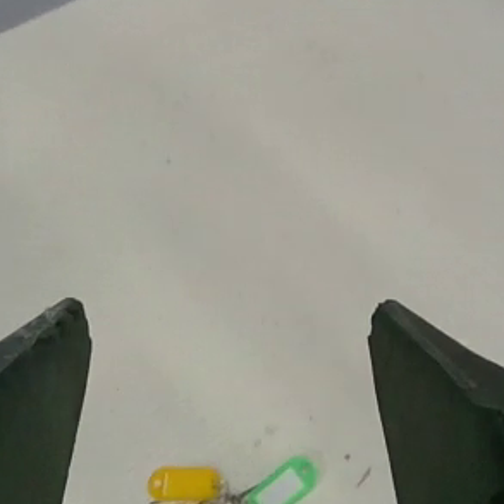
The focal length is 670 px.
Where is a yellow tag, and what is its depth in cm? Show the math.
Pixel: (171, 482)
Edges: (148, 484), (221, 484)
Apparent size = 221 - 148 = 73 px
Actual size ~ 4.7 cm
Distance = focal length * actual size / apparent size = 670 * 4.7 / 73 = 43.1 cm
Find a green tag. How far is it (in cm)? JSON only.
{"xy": [289, 485], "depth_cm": 42.6}
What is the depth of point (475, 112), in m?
0.612
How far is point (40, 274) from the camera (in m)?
0.549
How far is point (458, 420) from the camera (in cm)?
9.4
